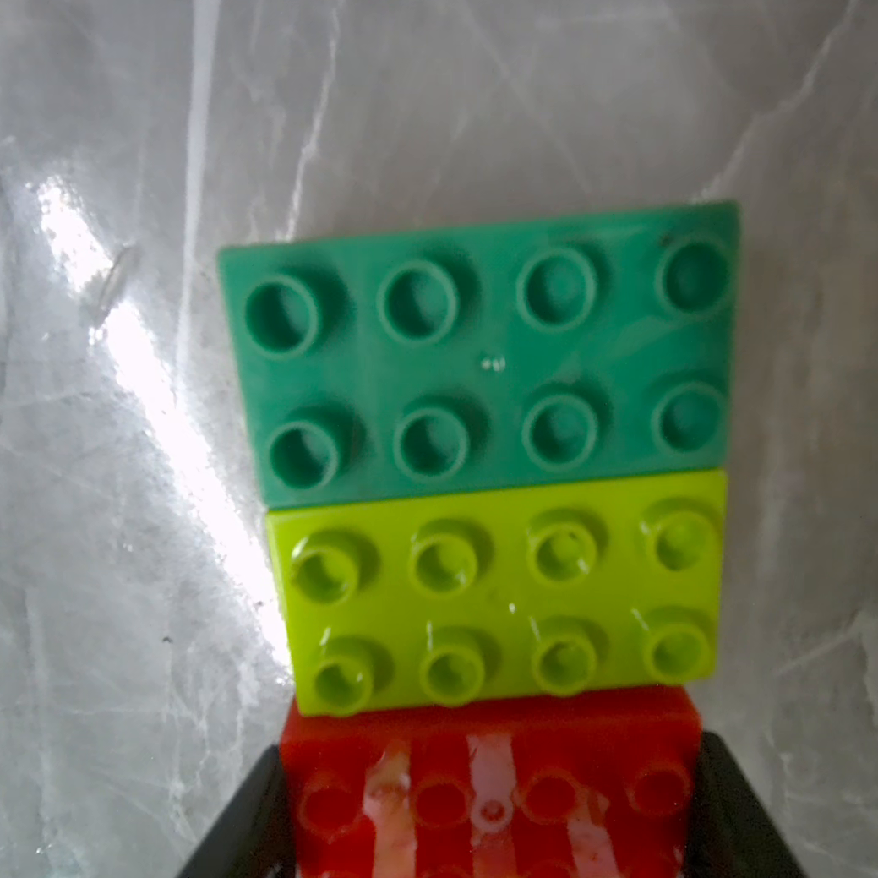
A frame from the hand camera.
For the fingers to point straight at the dark green brick at (478, 350), how much horizontal and vertical travel is needed (centimeters)? Slide 0.3 cm to the right and 6.8 cm up.
which direction should the robot hand go, and how much, to face the lime brick at (504, 585) straight on
Give it in centimeters. Move the gripper 0.7 cm to the right and 3.8 cm up.
How far left or right of the fingertips is the red brick at (491, 829) (centimeters)? 0.6 cm to the right, more or less.
